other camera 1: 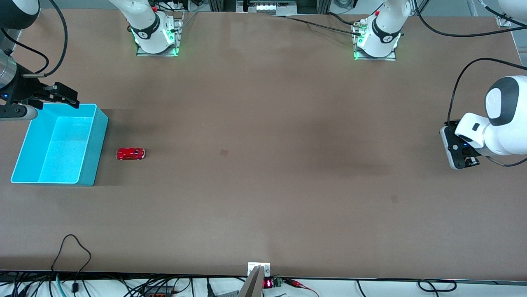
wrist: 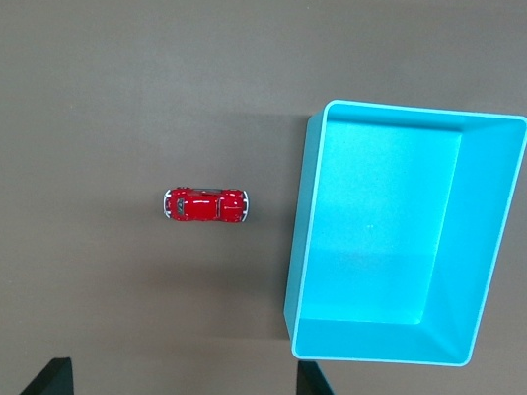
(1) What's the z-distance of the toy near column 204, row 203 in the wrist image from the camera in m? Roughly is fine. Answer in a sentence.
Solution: The estimated depth of the toy near column 204, row 203 in the wrist image from the camera is 0.49 metres.
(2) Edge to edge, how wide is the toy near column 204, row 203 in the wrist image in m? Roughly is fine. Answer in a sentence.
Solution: The width of the toy near column 204, row 203 in the wrist image is 0.04 metres.
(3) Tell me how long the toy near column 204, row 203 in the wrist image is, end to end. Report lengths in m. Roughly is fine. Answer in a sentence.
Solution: The true length of the toy near column 204, row 203 in the wrist image, not its pixel size, is 0.11 metres.
